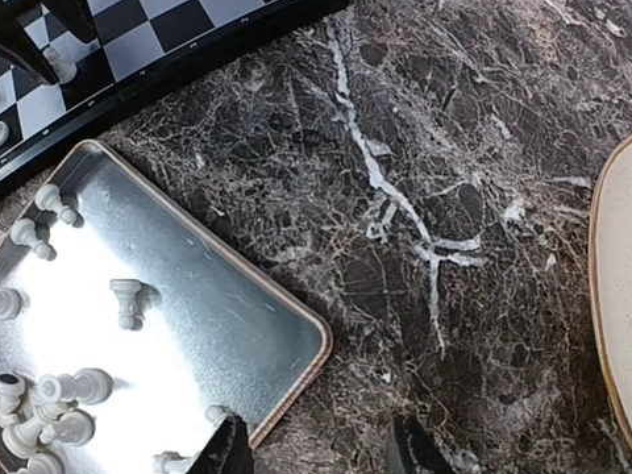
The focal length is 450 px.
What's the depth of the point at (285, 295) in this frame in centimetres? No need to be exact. ~19 centimeters.
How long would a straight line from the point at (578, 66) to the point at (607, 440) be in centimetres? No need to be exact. ~21 centimeters.
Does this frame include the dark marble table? Yep.
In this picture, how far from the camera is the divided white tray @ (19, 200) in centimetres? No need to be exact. I can't find the divided white tray in this picture.
